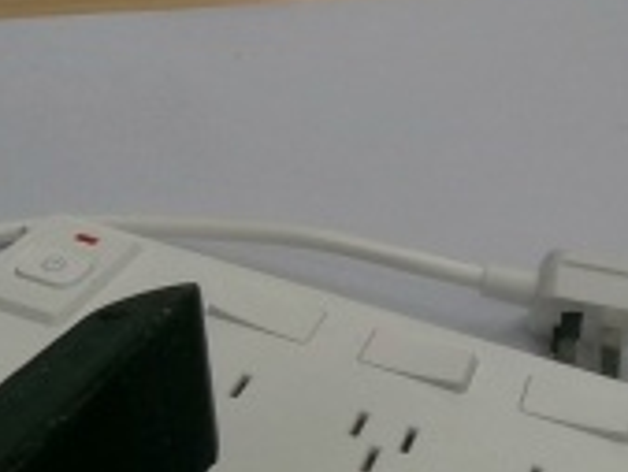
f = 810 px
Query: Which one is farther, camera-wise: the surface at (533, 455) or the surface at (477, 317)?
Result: The surface at (477, 317).
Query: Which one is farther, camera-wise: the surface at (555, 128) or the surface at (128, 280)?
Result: The surface at (555, 128).
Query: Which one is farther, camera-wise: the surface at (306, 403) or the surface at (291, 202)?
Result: The surface at (291, 202).
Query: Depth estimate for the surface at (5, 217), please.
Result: 11.8 inches.
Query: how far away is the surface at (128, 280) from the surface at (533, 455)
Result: 4.7 inches.
